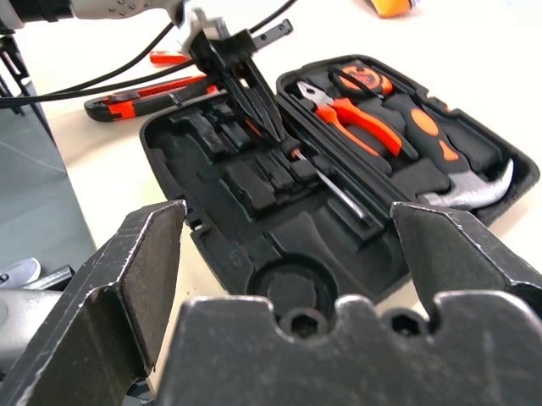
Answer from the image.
Between pixel 256,39 and the screwdriver @ 326,180, the distance is 14.0 centimetres.
Relative to the camera, pixel 143,87 is deeper than pixel 256,39 by 6.8 centimetres.
In this photo, of the screwdriver @ 326,180 and pixel 290,271, the one closer to the camera is pixel 290,271.
Out of pixel 378,290 and pixel 367,216, the one further from the camera is pixel 367,216.
